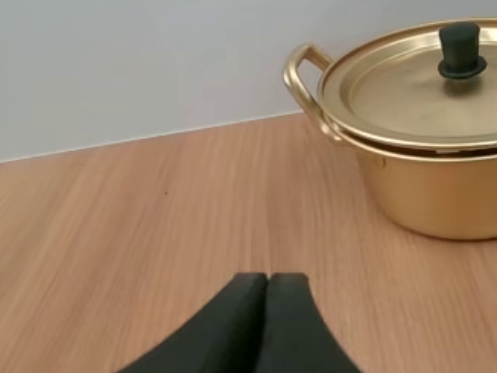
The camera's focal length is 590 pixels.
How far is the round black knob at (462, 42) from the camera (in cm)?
33.7
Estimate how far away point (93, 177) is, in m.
0.473
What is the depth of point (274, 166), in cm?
43.9
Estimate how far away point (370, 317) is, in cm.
29.8
